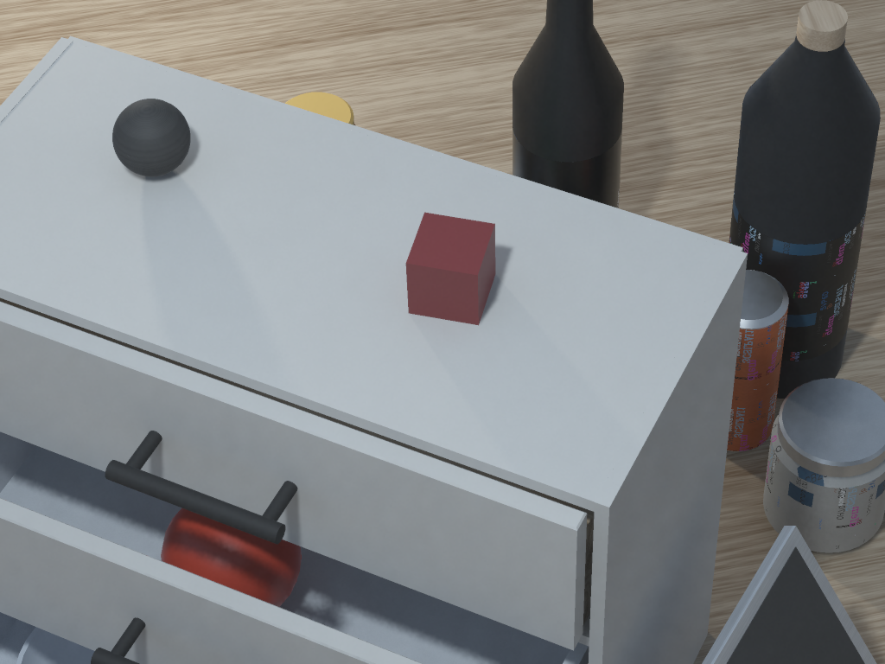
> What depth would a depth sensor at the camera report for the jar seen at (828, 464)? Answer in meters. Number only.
1.45
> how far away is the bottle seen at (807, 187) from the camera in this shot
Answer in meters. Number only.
1.46
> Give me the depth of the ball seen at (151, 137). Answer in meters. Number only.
1.24
